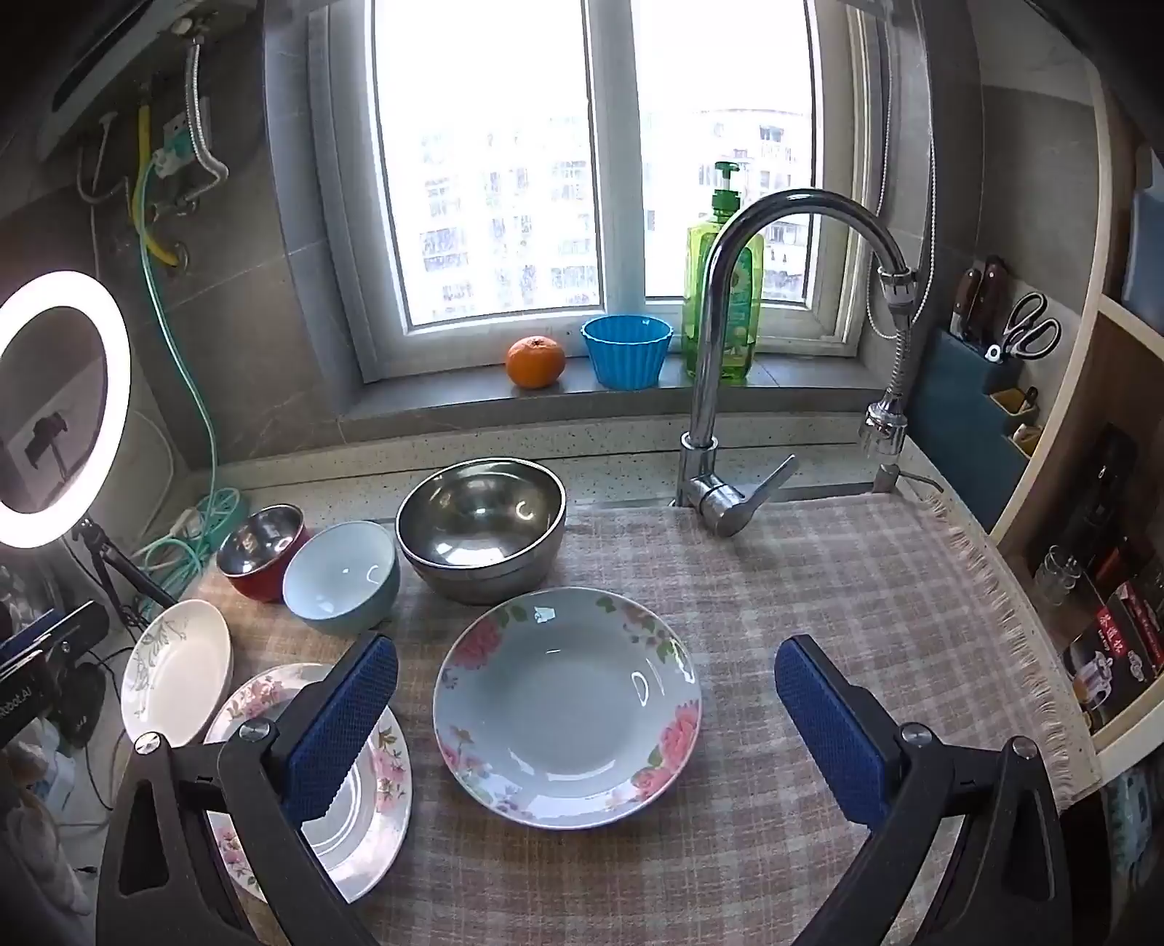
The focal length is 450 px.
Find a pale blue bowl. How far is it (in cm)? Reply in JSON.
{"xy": [628, 346], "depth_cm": 49.6}
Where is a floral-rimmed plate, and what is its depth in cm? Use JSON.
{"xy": [567, 707], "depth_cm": 30.5}
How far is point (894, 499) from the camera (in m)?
0.463
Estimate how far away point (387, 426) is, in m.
0.554
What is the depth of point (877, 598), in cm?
36.0
